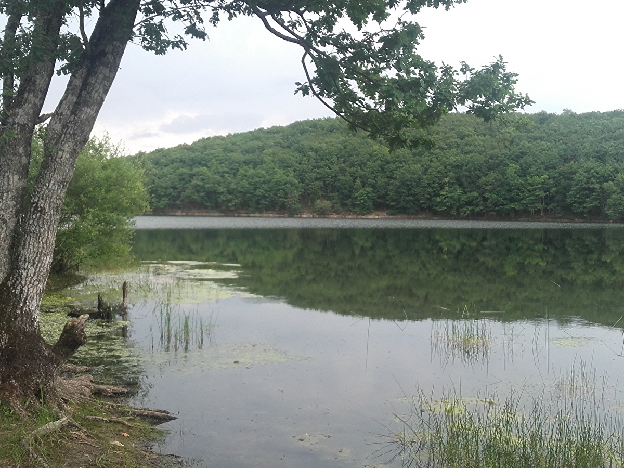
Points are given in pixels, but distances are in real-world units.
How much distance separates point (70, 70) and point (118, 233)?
14.0 meters

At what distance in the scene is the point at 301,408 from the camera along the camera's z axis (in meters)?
8.34

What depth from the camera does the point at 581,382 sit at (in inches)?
383

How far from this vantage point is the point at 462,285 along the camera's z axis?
21182 millimetres

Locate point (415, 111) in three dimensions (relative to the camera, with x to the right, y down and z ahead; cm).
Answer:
(129, -153, 710)

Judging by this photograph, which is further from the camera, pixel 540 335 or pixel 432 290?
pixel 432 290

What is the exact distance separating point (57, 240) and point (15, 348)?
42.5 ft

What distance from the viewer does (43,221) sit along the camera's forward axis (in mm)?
6605

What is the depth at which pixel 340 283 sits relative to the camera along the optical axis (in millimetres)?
21762

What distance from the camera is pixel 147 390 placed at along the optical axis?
29.1ft

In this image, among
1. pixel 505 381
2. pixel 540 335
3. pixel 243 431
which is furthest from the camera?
pixel 540 335

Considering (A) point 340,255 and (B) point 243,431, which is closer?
(B) point 243,431

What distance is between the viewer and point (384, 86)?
23.3 feet

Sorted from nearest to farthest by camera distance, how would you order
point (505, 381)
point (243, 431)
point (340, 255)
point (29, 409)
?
point (29, 409), point (243, 431), point (505, 381), point (340, 255)

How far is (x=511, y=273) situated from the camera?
2420 cm

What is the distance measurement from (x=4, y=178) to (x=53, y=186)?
534 mm

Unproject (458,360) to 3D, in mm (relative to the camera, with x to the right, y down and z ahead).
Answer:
(2894, 2503, 11247)

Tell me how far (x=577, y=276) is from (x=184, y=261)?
710 inches

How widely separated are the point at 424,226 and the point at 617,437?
207ft

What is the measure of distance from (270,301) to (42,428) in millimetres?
12086

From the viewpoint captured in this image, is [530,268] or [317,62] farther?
[530,268]

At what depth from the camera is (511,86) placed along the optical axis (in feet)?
23.7

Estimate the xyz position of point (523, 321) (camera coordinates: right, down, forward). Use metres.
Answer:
(5.56, 2.30, 14.93)
